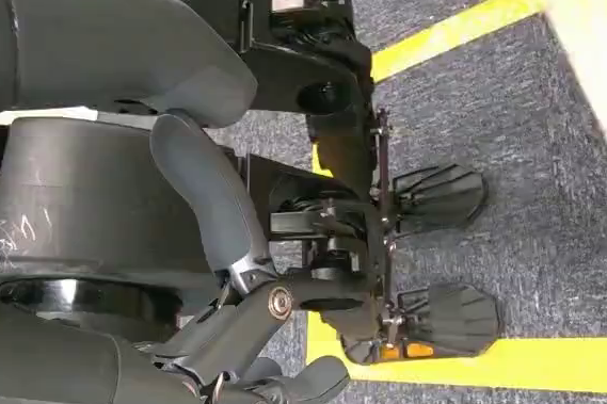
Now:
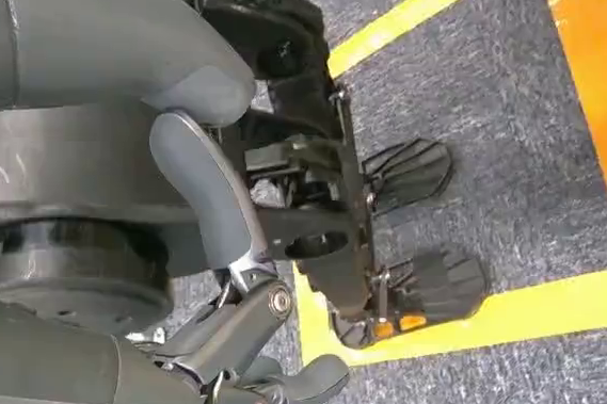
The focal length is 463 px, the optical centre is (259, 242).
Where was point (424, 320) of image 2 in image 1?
[431, 351]
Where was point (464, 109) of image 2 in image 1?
[507, 140]
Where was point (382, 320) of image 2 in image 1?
[389, 343]
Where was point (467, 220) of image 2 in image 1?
[492, 257]
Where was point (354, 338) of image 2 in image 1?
[359, 354]
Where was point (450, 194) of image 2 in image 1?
[478, 227]
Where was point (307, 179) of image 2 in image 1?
[330, 245]
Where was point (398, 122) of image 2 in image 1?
[437, 141]
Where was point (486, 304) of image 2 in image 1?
[496, 346]
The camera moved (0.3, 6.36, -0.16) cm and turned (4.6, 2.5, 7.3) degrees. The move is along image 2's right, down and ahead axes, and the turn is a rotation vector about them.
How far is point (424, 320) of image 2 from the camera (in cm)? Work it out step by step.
In image 1: (431, 351)
Lens distortion: small
With the camera's turn undone = (431, 351) rotated by (-4.6, -2.5, -7.3) degrees = (426, 367)
Disparity in y = 367 − 320 = 47 px
Pixels from centre = 367 − 242 = 125 px
Depth = (focal length × move down − pixels from centre × move ahead) ÷ disparity = (463 × 6.36 − 125 × (-0.16)) ÷ 47 = (2944.68 − (-20)) ÷ 47 = 2964.68 ÷ 47 = 63.1 cm
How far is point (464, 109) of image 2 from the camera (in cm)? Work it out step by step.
In image 1: (507, 140)
Lens distortion: small
With the camera's turn undone = (507, 140) rotated by (-4.6, -2.5, -7.3) degrees = (466, 152)
Disparity in y = 152 − 109 = 43 px
Pixels from centre = 152 − 242 = -90 px
Depth = (focal length × move down − pixels from centre × move ahead) ÷ disparity = (463 × 6.36 − (-90) × (-0.16)) ÷ 43 = (2944.68 − 14.4) ÷ 43 = 2930.28 ÷ 43 = 68.1 cm
